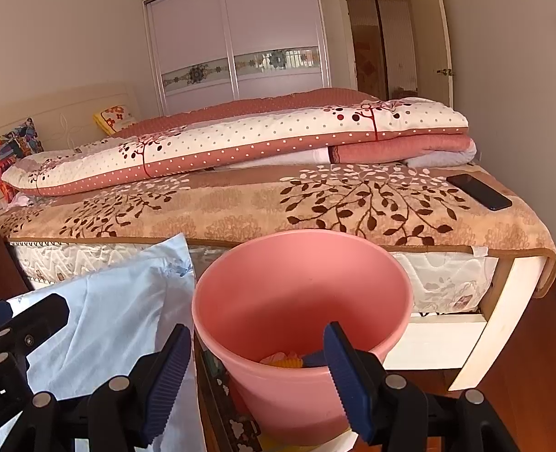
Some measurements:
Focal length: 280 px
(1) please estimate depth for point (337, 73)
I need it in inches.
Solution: 94.0 in
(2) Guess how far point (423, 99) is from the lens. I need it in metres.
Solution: 0.613 m
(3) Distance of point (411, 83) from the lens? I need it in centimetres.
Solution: 288.3 cm
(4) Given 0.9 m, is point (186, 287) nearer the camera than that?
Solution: Yes
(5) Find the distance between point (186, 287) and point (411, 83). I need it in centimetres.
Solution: 361.3 cm
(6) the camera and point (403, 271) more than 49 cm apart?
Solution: No
